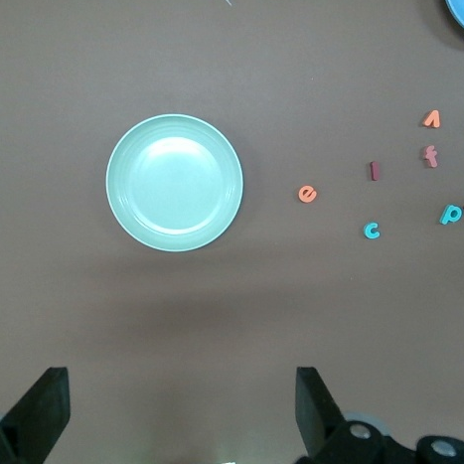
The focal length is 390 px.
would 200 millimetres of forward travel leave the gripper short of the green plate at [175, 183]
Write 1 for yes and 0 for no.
1
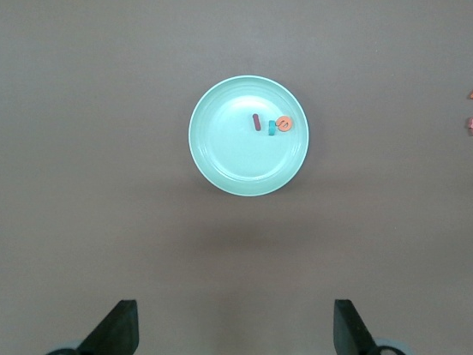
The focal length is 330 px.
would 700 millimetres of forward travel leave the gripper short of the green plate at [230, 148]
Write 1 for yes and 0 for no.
0
